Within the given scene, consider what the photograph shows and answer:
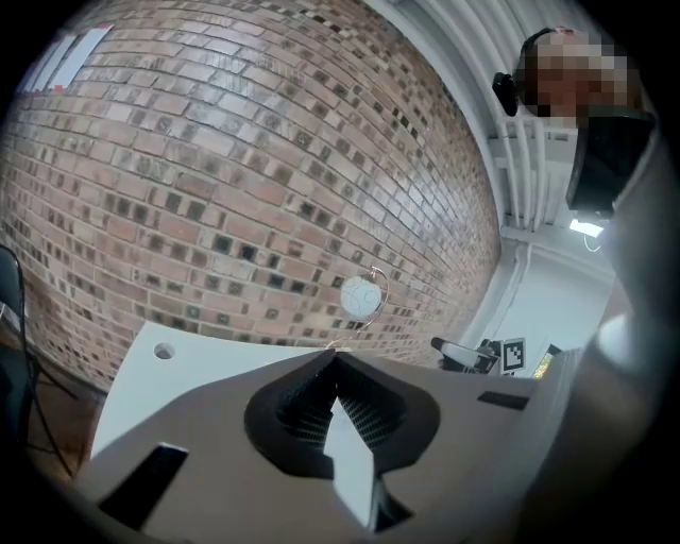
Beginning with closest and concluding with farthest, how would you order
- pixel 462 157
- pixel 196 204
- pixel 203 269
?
1. pixel 196 204
2. pixel 203 269
3. pixel 462 157

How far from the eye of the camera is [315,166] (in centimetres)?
43.4

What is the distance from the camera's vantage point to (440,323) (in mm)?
1357

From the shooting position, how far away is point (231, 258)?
0.414 meters

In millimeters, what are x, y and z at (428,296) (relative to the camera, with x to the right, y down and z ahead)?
(646, 199, 1020)

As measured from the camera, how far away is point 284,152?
1.253 feet

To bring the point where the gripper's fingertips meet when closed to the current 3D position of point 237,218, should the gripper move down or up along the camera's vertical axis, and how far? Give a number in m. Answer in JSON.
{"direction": "up", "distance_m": 0.192}

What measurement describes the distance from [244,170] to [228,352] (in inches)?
20.71

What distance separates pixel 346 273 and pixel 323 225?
0.211m

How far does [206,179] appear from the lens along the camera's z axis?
0.316 metres

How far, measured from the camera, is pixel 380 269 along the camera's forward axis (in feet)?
2.298

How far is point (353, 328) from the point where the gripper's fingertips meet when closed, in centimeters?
69.0

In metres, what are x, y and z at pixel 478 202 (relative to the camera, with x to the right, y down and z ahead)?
(1.209, -0.564, 1.037)

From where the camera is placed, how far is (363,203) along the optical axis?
0.552 m

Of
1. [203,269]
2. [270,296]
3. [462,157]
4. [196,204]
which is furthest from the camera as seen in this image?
[462,157]

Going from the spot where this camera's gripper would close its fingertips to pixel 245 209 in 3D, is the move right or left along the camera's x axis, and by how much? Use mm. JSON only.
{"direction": "left", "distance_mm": 256}

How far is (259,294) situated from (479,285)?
100.81 inches

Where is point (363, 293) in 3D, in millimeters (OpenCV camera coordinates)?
(84, 77, 481)

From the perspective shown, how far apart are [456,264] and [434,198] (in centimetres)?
66.6

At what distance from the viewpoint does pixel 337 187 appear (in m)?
0.488

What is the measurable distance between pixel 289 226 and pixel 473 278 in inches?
78.88

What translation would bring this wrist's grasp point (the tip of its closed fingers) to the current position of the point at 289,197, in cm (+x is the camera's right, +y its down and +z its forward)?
(-14.4, -26.2, 32.4)

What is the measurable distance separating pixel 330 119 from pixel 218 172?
0.372 meters

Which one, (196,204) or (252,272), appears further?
(252,272)

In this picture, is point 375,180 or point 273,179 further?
point 375,180

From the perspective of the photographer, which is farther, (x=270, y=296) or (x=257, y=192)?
(x=270, y=296)

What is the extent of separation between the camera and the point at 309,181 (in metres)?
0.443
